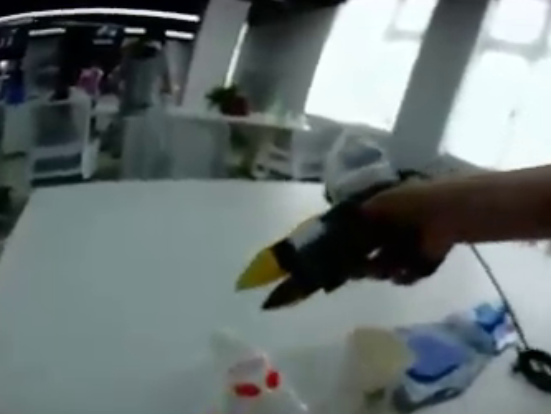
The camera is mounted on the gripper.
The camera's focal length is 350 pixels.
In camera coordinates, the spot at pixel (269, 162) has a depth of 3.3 meters.
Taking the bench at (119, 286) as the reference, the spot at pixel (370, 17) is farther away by 3.3 meters.
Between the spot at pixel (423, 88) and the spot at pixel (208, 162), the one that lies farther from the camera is the spot at pixel (423, 88).
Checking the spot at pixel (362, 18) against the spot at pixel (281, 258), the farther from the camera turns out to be the spot at pixel (362, 18).
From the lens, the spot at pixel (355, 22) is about 4.0 meters away.
